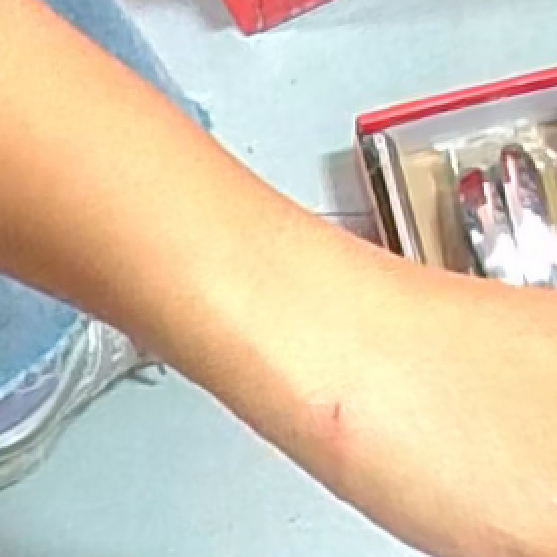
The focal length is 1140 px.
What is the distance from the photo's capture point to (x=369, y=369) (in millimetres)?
180

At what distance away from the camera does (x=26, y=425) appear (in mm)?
571

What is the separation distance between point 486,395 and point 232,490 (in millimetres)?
468

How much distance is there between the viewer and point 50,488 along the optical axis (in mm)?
635

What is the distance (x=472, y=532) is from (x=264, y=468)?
1.530 ft

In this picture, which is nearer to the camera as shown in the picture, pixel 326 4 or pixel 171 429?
pixel 171 429

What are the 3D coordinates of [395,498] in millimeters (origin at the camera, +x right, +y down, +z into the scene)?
(18, 34, 179)

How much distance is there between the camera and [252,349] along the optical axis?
183 millimetres

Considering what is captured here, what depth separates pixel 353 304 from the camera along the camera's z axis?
18.5 cm

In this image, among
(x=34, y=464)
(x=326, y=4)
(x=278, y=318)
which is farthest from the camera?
(x=326, y=4)

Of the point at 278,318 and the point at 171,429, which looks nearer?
the point at 278,318

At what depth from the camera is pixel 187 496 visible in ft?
2.072

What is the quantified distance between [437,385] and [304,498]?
1.521ft

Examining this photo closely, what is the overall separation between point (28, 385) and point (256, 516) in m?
0.162

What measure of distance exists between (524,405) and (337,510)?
1.509ft

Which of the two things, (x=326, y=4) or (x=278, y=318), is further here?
(x=326, y=4)

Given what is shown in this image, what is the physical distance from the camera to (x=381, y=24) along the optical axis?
730mm

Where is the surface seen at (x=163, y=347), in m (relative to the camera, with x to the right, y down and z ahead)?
(-0.019, 0.012, 0.191)

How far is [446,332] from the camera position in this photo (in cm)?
18.2

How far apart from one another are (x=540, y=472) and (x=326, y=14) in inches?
23.56

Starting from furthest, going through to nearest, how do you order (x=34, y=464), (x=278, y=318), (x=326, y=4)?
1. (x=326, y=4)
2. (x=34, y=464)
3. (x=278, y=318)

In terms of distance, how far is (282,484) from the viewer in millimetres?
631

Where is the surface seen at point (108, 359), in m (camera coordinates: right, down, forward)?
(-0.090, 0.043, 0.599)
